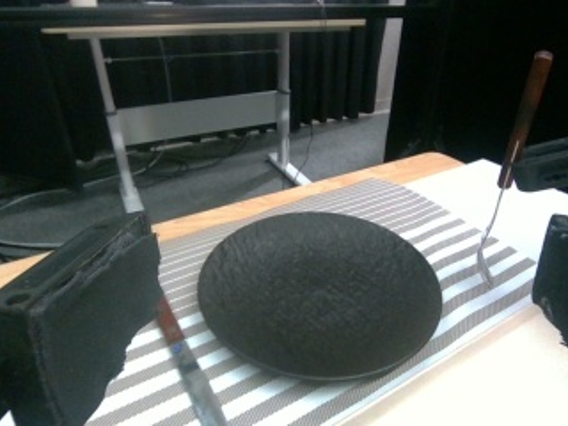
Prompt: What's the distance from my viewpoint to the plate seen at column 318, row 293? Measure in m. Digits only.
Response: 0.34

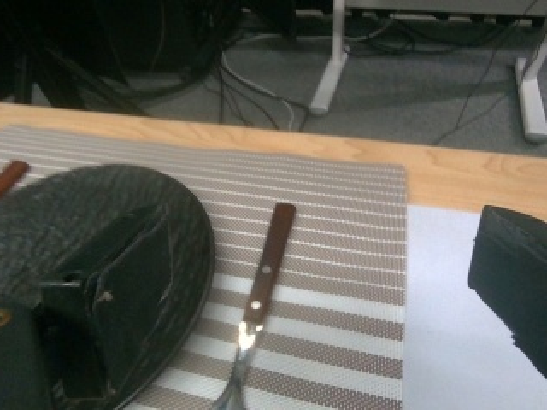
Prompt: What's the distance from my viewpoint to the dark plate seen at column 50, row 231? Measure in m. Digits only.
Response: 0.29

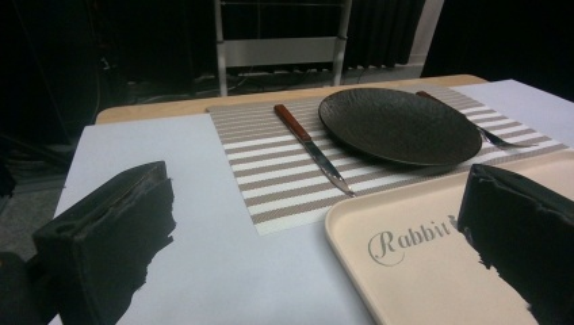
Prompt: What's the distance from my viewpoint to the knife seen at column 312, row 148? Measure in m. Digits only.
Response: 0.36

